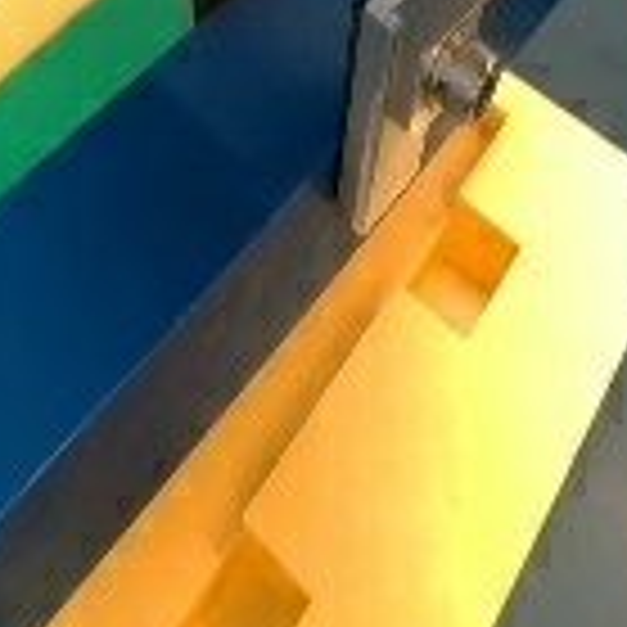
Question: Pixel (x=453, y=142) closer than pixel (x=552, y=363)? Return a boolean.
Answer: false

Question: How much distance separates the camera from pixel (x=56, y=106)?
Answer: 19.2 cm

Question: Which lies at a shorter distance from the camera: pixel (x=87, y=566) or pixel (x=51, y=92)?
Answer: pixel (x=87, y=566)

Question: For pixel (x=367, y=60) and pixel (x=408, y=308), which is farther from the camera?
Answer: pixel (x=408, y=308)

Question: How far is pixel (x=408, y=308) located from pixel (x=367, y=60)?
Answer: 10.2 cm

